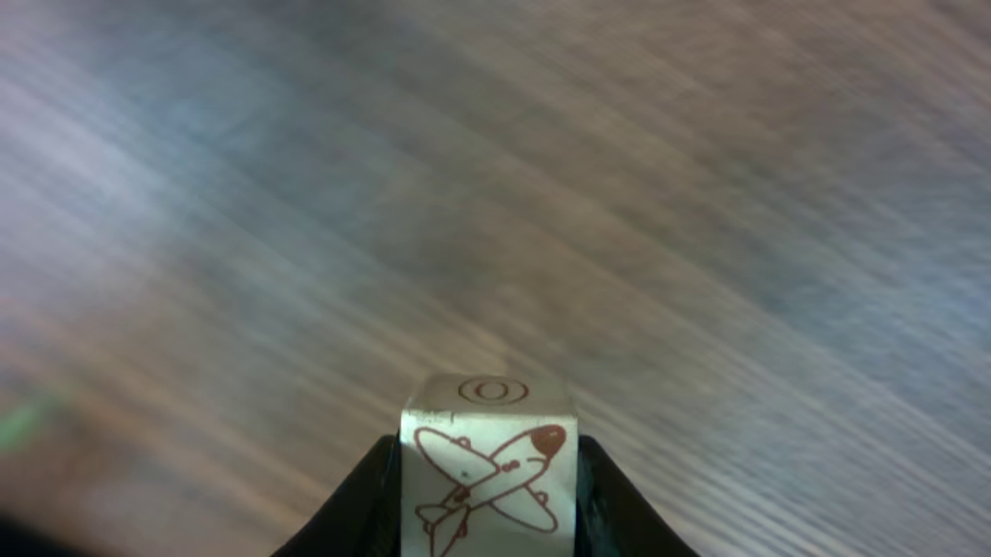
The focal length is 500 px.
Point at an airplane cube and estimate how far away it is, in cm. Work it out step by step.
Pixel: (490, 426)
Edges: (403, 465), (576, 465)
Span in the image = 576 - 403 = 173 px
Physical span ≈ 2.9 cm
Depth = focal length * physical span / span in the image = 500 * 2.9 / 173 = 8.4 cm
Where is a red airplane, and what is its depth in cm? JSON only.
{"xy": [493, 478], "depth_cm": 8.3}
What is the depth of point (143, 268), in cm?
15.2
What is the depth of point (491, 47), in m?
0.11
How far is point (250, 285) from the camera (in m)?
0.15
